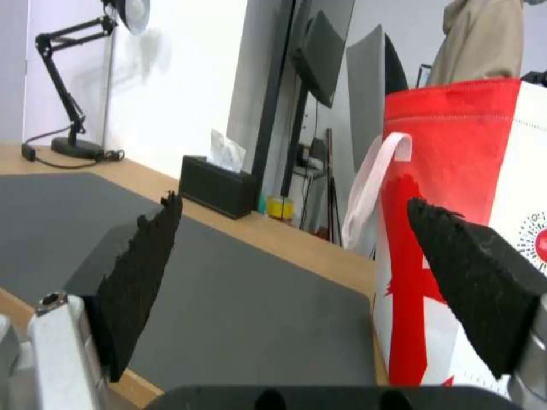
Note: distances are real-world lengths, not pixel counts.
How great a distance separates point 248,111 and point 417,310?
0.900m

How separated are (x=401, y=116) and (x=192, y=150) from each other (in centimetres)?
82.4

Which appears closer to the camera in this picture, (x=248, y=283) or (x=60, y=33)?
(x=248, y=283)

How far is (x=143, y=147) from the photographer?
1058mm

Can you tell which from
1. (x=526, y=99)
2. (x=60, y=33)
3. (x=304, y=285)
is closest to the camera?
(x=526, y=99)

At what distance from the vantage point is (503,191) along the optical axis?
22.8cm

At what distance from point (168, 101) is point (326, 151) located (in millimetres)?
2058

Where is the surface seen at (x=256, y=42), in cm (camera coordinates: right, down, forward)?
(-6.8, -44.1, 99.8)

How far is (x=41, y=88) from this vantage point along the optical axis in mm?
1173

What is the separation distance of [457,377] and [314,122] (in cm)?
283.4

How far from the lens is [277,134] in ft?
4.499

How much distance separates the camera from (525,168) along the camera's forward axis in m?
0.221

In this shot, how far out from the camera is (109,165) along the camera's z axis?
37.44 inches

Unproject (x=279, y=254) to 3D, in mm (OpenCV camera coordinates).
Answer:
(11, 92, 677)

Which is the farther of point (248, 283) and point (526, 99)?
point (248, 283)

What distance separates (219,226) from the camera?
0.752 metres

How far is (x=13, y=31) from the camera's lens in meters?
1.133

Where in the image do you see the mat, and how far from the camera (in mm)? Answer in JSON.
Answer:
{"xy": [245, 308], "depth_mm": 445}
